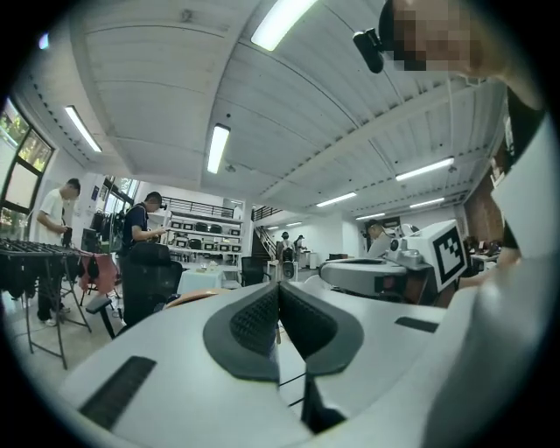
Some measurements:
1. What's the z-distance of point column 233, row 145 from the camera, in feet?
6.8
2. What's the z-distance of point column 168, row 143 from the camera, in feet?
5.8
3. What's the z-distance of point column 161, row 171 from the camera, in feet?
8.3
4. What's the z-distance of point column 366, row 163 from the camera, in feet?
7.5
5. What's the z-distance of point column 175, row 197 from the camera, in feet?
20.6
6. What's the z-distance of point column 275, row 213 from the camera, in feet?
18.6
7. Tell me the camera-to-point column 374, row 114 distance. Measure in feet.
4.1
